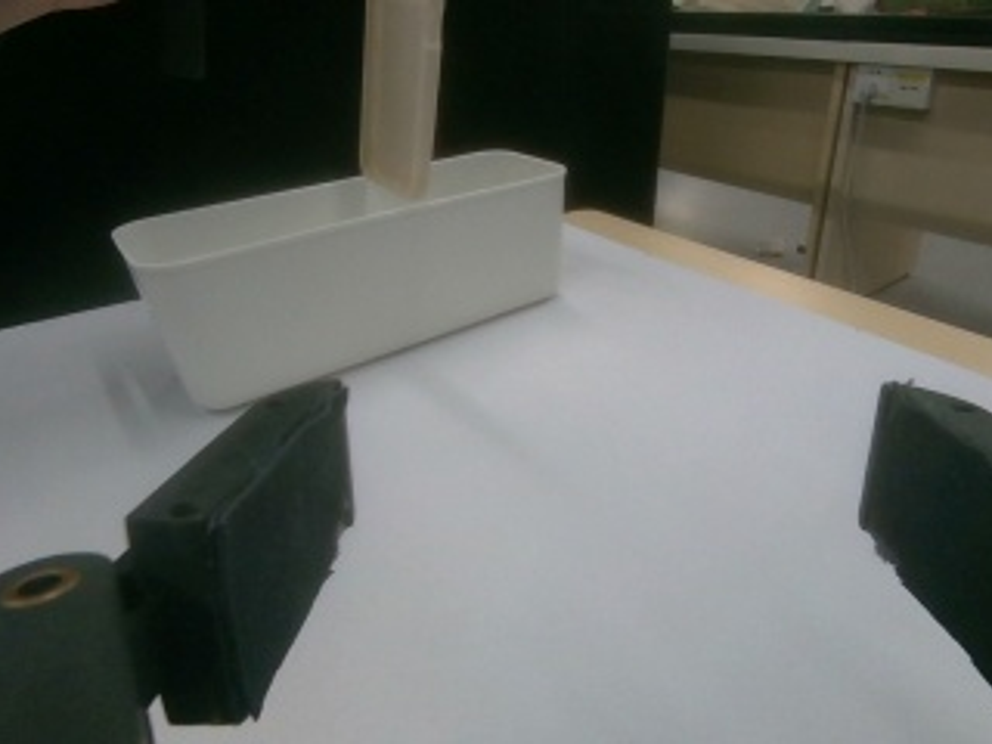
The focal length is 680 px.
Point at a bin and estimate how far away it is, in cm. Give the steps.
Pixel: (354, 280)
Endpoints: (157, 319), (558, 238)
Size in pixels = sqrt((558 - 157)^2 + (319 - 238)^2) = 409 px
Actual size ≈ 25.8 cm
Distance from the camera = focal length * actual size / size in pixels = 680 * 25.8 / 409 = 42.9 cm
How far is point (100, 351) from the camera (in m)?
0.468
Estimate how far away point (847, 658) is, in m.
0.239
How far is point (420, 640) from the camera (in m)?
0.253
